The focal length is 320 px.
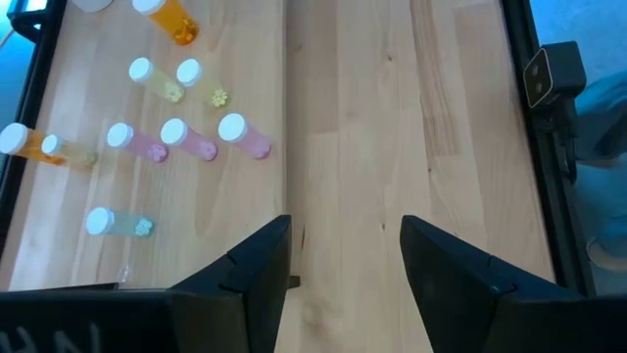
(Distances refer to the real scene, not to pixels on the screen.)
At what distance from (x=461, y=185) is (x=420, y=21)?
20.7 cm

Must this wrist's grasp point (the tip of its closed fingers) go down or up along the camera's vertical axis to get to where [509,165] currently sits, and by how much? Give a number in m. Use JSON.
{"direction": "up", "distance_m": 0.033}

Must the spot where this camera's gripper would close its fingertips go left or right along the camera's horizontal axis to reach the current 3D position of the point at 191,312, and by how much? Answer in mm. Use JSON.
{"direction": "left", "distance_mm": 26}

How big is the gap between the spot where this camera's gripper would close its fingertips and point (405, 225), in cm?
2.0

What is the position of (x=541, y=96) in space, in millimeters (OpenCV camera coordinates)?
(205, -75, 286)

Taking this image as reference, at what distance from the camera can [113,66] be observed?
0.517 meters

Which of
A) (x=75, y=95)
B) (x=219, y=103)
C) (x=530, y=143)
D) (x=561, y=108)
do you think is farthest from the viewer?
(x=75, y=95)

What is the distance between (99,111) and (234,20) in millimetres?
274

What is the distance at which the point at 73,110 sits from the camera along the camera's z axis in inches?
20.31

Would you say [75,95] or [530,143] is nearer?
[530,143]

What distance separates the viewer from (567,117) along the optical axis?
0.894 feet

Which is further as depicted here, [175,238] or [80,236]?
[80,236]

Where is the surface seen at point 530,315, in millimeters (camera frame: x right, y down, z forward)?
(35, 22, 51)

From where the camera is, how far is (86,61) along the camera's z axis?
53.9 centimetres

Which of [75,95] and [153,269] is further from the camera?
[75,95]

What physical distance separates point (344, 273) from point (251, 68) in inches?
10.10

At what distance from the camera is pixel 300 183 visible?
368 millimetres

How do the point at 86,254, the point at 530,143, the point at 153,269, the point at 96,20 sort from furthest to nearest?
the point at 96,20, the point at 86,254, the point at 153,269, the point at 530,143

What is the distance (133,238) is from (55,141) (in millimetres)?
190

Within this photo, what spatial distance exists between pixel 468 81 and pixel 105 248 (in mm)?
499

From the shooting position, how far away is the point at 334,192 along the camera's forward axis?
0.353 meters

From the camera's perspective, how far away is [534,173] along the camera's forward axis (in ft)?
1.002

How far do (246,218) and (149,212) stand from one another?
126mm

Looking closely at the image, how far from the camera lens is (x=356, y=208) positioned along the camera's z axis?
34.2 cm

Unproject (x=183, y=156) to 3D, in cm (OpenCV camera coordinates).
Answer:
(-15.5, -2.7, 37.1)

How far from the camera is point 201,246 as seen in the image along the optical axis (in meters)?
0.332

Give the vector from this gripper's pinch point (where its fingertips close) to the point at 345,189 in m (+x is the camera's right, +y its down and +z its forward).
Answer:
(0.022, -0.008, 0.241)
